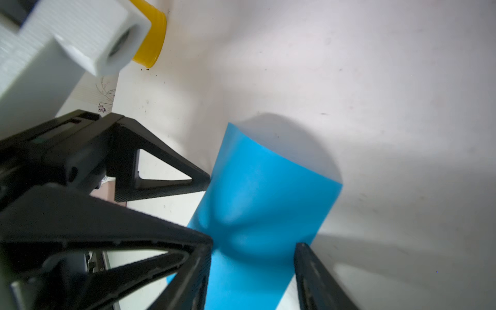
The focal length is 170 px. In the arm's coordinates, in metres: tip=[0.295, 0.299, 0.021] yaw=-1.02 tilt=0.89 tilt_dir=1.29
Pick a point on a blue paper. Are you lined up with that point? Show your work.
Blue paper: pixel (262, 210)
Where the gripper would land if lowered straight down: (260, 248)
Error right in the image: about 0.003 m
Error up in the image: about 0.020 m
Image right, in the arm's axes = (cos(yaw), sin(yaw)) = (cos(-1.02), sin(-1.02)) = (0.523, -0.852)
Image up, in the arm's axes = (-sin(yaw), cos(yaw)) = (0.852, 0.523)
Move = error right * image right + error up * image up = 0.003 * (0.523, -0.852) + 0.020 * (0.852, 0.523) = (0.019, 0.008) m
Target = tip + move = (0.295, 0.299) + (0.019, 0.008) = (0.314, 0.307) m
Length of the move = sqrt(0.019^2 + 0.008^2) = 0.021 m
Lined up (within 0.02 m)? 0.021 >= 0.02, so no
